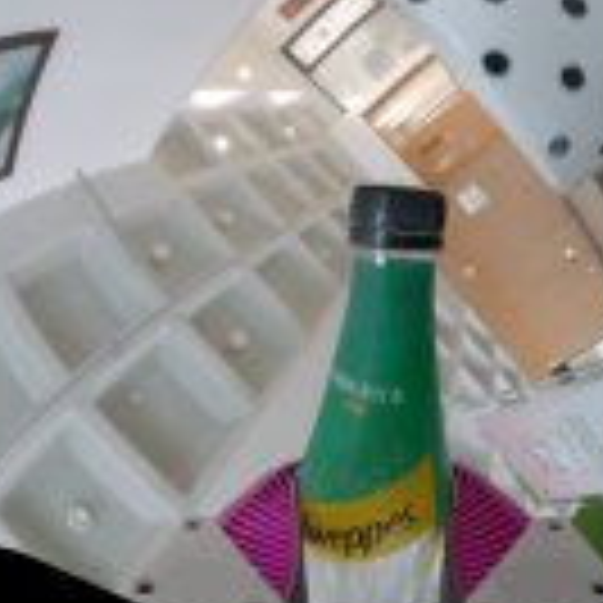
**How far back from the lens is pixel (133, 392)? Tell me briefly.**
Maybe 2.81 m.

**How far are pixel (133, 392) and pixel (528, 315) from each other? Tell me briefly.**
Somewhere around 7.34 m.

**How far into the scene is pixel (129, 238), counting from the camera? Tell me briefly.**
Estimated at 3.49 m.

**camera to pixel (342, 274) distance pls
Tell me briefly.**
Close to 5.41 m.

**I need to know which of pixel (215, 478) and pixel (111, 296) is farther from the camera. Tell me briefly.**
It would be pixel (111, 296).

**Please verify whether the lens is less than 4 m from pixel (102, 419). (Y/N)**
Y

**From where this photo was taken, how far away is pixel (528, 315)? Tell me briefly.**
It's 7.15 m away.

